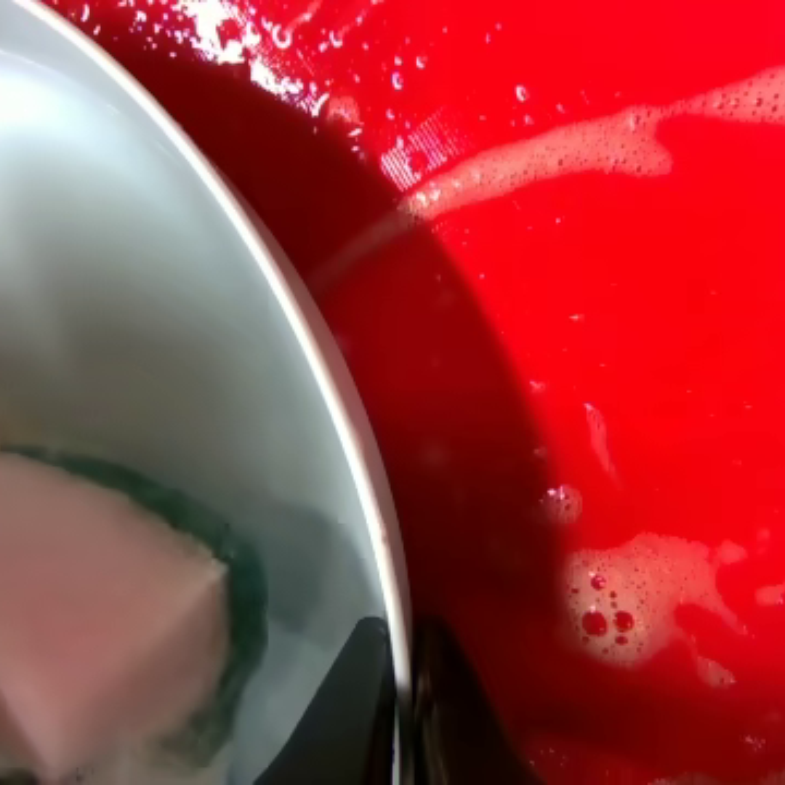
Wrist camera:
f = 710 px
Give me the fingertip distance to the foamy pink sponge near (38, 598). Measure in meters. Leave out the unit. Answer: 0.047
